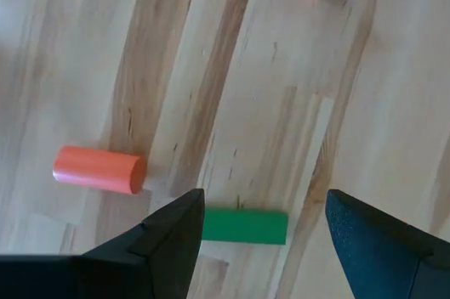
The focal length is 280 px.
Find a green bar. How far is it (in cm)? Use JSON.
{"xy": [243, 227], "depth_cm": 21.4}
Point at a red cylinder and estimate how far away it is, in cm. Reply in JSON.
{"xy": [99, 171], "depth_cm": 20.5}
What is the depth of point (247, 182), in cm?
22.6
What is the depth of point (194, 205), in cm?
8.8
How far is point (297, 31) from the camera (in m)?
0.217
